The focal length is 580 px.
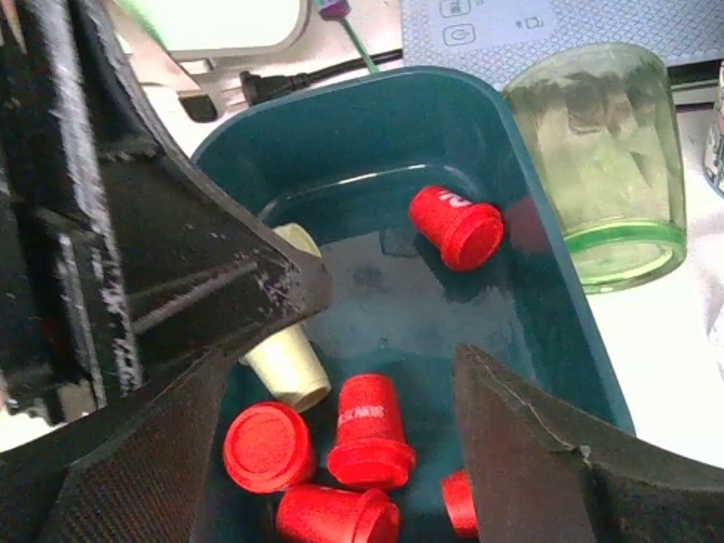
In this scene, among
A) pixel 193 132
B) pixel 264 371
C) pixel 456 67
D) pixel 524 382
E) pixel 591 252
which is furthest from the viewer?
pixel 193 132

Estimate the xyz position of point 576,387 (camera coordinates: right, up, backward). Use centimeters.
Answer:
(8.4, -4.6, -23.1)

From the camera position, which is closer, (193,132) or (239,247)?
(239,247)

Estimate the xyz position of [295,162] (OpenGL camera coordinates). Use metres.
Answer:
(-0.038, 0.062, -0.333)

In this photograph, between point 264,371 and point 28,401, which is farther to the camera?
point 264,371

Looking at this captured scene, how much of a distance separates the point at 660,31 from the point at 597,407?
21.0 centimetres

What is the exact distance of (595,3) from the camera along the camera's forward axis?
12.96 inches

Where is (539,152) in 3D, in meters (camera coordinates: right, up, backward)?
(0.079, 0.053, -0.266)

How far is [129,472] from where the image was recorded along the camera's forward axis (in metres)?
0.086

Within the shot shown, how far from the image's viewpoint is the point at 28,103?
121mm

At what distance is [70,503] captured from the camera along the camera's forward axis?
6.7 cm

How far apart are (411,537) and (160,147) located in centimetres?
19.5

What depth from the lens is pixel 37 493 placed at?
6.1cm

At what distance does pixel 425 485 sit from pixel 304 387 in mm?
69

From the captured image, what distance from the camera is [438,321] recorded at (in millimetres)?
296

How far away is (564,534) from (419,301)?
0.226 m

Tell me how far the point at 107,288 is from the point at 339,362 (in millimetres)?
182

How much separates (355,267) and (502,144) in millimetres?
99

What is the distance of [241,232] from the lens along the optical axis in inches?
5.94

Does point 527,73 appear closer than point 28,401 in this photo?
No

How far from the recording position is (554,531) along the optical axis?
82 millimetres

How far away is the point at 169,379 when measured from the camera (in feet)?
0.388

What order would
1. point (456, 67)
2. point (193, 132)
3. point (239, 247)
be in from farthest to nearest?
point (193, 132), point (456, 67), point (239, 247)
